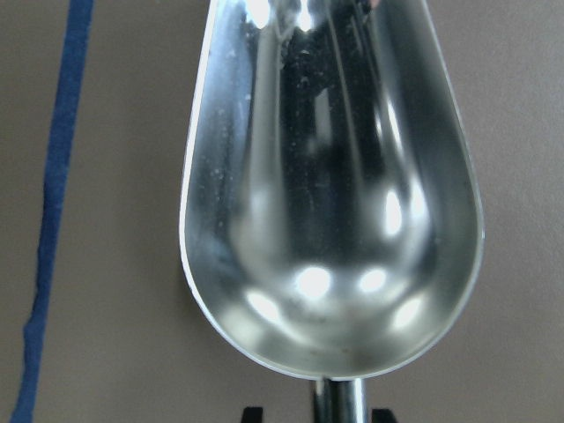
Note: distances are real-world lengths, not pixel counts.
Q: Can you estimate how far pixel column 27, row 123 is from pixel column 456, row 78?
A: distance from pixel column 456, row 78 to pixel column 27, row 123 is roughly 0.18 m
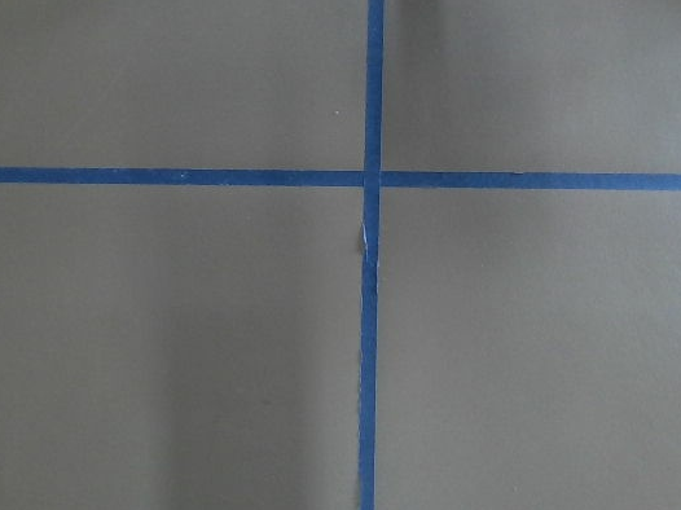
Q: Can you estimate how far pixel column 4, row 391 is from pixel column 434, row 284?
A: distance from pixel column 434, row 284 to pixel column 4, row 391 is roughly 0.28 m
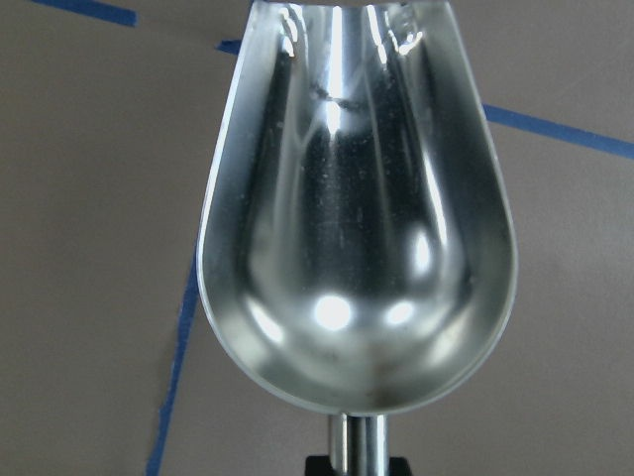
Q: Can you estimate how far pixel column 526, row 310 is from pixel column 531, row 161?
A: distance from pixel column 531, row 161 to pixel column 526, row 310 is roughly 0.11 m
